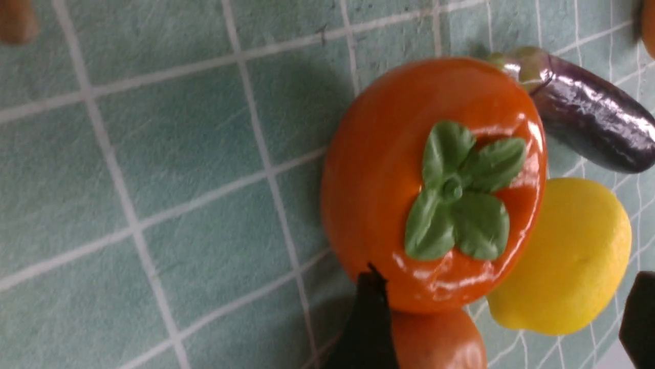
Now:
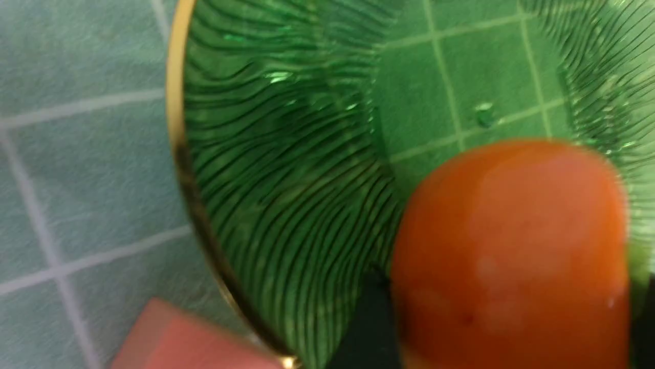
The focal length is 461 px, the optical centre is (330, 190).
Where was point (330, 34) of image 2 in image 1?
out of view
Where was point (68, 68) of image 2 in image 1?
out of view
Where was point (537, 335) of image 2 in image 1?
out of view
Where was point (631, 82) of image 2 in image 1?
out of view
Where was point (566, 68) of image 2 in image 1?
out of view
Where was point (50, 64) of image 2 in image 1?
out of view
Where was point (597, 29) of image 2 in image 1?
out of view
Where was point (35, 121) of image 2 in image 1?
out of view
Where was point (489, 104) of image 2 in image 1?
out of view
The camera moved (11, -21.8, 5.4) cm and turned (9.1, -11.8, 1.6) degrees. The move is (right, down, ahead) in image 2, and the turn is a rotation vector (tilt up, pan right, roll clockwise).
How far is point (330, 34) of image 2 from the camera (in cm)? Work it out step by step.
Same point in image 1: out of view, so can't triangulate
Estimated depth: about 15.9 cm
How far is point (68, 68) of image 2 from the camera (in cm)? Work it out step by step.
Same point in image 1: out of view, so can't triangulate
Estimated depth: about 12.5 cm
